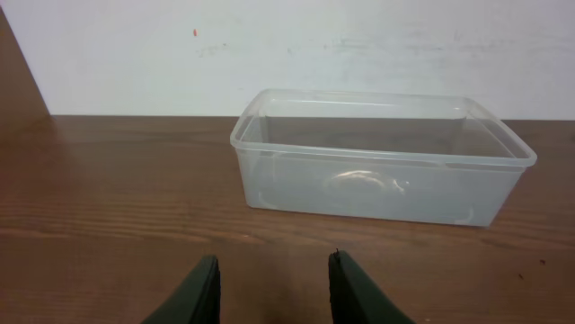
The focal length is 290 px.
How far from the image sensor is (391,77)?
565mm

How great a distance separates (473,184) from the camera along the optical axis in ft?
0.982

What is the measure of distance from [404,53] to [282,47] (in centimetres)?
22.8

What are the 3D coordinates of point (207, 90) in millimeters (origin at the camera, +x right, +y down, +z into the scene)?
(-166, -146, 593)

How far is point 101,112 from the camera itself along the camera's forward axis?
62.9 cm

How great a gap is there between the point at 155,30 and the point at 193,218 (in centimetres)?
38.5

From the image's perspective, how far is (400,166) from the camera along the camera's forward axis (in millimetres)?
297

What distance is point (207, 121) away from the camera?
602 mm

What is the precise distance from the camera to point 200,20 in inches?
20.64

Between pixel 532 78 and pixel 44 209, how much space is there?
0.835m

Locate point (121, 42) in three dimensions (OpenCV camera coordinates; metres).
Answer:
(-0.319, -0.228, 0.550)

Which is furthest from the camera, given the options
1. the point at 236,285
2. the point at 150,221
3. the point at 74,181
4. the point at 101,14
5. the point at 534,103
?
the point at 534,103

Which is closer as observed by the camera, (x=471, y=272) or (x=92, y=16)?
(x=471, y=272)

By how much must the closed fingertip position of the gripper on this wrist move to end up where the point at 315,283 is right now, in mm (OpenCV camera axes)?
(26, 81, 180)

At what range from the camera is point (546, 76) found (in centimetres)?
55.7

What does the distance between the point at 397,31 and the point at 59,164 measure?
61.3 centimetres

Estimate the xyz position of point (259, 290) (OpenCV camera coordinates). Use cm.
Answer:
(-2.8, 11.8, 27.0)

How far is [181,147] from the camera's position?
0.506m

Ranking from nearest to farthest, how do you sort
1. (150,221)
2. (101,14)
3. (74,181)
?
(150,221) → (74,181) → (101,14)

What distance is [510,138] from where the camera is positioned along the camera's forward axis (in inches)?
12.20

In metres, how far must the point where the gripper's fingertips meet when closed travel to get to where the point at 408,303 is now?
0.215

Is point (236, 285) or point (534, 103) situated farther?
point (534, 103)

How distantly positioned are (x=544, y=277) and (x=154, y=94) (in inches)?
26.29

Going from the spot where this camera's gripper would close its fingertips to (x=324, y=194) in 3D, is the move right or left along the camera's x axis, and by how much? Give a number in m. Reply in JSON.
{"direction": "right", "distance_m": 0.041}

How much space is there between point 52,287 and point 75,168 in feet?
0.764

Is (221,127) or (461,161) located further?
(221,127)

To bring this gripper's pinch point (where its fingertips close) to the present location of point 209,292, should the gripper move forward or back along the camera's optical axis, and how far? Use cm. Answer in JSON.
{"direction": "back", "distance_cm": 2.1}
